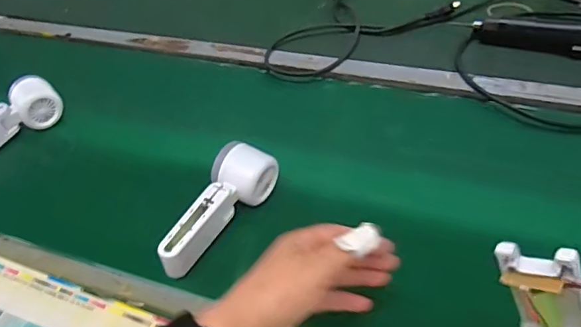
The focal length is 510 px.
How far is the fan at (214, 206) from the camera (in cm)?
51.7
